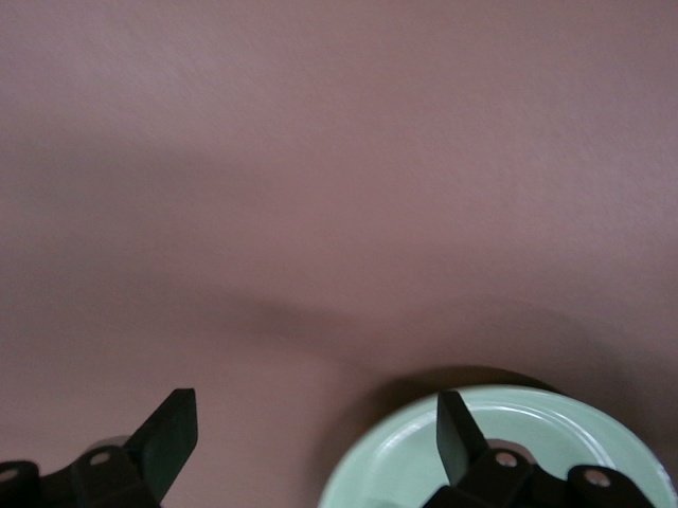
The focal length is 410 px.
Operator: What's the additional depth of pixel (x=77, y=400) compared with pixel (x=170, y=417) (mm)? Number only.
Robot: 126
Operator: What's the additional depth of pixel (x=95, y=415) compared with pixel (x=511, y=255) (mm)? Number only.
Robot: 36
Operator: Tell me the distance between pixel (x=130, y=72) and pixel (x=398, y=416). (Unit: mm) Number only.
Robot: 227
